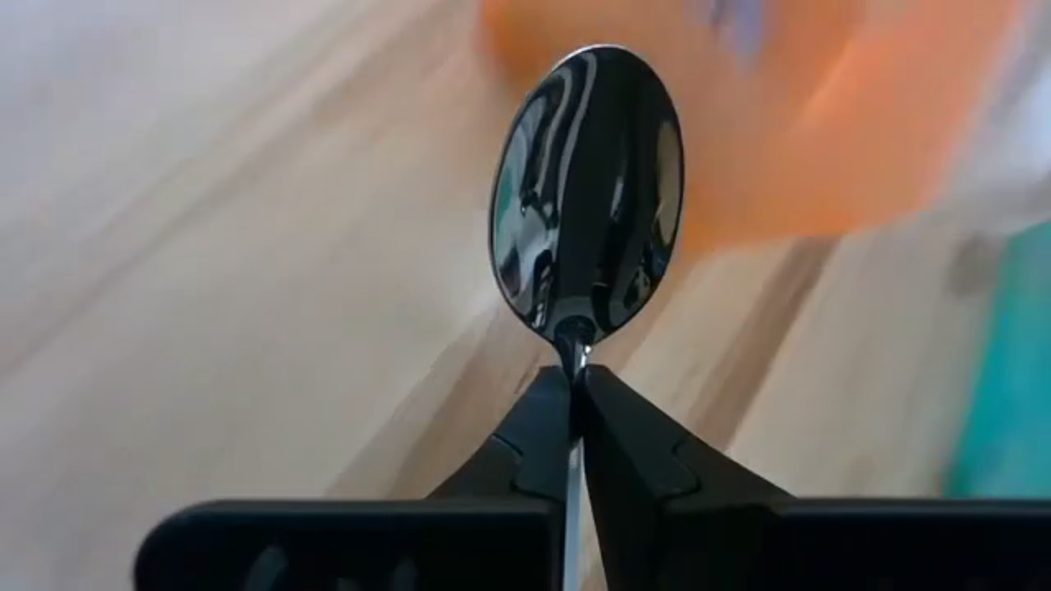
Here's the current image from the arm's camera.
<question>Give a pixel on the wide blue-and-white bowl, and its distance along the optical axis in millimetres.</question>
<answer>Not found</answer>
<question>narrower than 60 millimeters, the silver spoon? Answer yes or no.</question>
<answer>Yes</answer>
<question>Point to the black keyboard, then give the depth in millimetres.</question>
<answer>Not in frame</answer>
